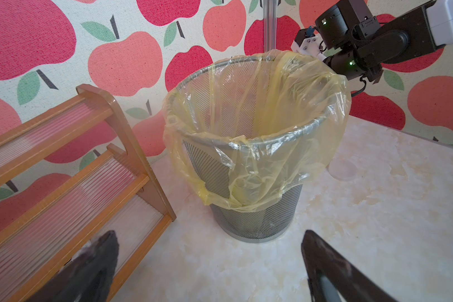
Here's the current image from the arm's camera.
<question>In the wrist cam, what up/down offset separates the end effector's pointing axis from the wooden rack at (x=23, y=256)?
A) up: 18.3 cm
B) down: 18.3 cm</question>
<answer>B</answer>
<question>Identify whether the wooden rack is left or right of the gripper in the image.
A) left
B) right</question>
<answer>A</answer>
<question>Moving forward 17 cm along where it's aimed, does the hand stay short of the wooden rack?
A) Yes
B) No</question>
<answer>B</answer>
